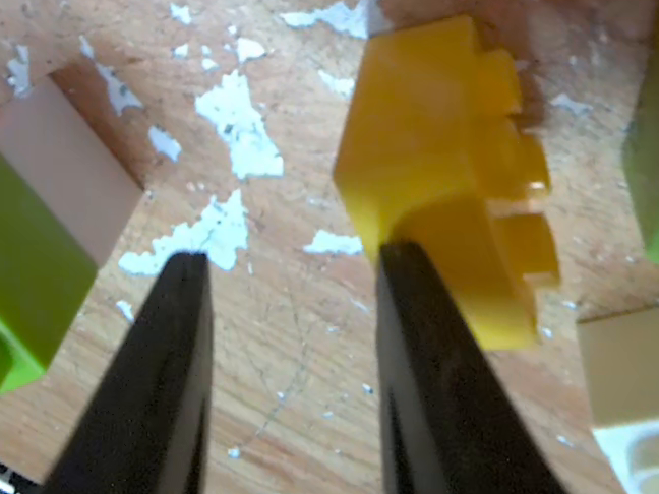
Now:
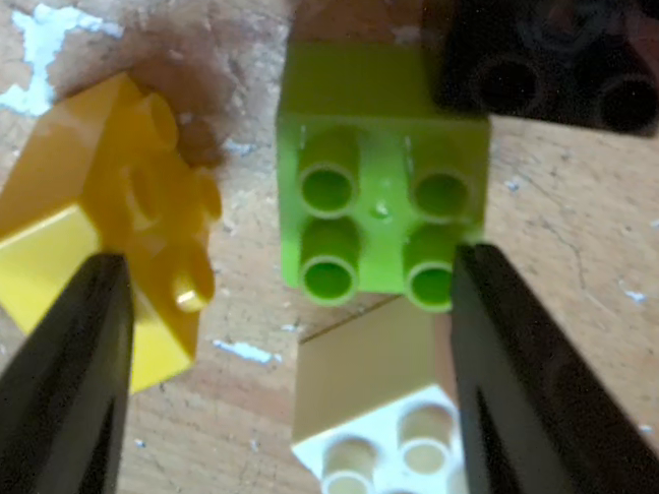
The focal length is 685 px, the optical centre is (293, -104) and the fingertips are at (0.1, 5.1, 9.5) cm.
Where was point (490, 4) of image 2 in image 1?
out of view
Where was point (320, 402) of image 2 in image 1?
[626, 390]
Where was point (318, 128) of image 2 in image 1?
out of view
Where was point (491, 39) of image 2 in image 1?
out of view
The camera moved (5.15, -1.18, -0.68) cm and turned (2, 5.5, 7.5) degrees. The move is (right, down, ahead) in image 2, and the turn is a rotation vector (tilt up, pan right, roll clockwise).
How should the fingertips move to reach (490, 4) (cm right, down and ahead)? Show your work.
In image 1: out of view, so can't triangulate
Estimated depth ≈ 9.3 cm
Right of the camera = (x − centre x) × depth / focal length = (490 − 293) × 9.3 / 685 = 2.7 cm
Down from the camera = (y − centre y) × depth / focal length = (4 − (-104)) × 9.3 / 685 = 1.5 cm
Offset = (right, down, depth) − fingertips = (2.7, 1.5, 9.3) − (0.1, 5.1, 9.5) = (2.6, -3.6, -0.2) cm
Between the fingers? no
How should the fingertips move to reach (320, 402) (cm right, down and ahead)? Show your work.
In image 1: (626, 390)
Lens distortion: small
Corrected for the turn = (626, 390) rotated by (-2, -5.5, -7.5) degrees = (616, 361)
Disparity in x = 616 − 320 = 296 px
Pixels from centre = 616 − 293 = 323 px
Depth = (focal length × move right − pixels from centre × move ahead) / disparity = (685 × 5.15 − 323 × (-0.68)) / 296 = (3527.75 − (-219.64)) / 296 = 3747.39 / 296 = 12.7 cm
Right of the camera ≈ 0.5 cm
Down from the camera ≈ 8.8 cm
Offset = (right, down, depth) − fingertips = (0.5, 8.8, 12.7) − (0.1, 5.1, 9.5) = (0.4, 3.7, 3.2) cm
Between the fingers? no
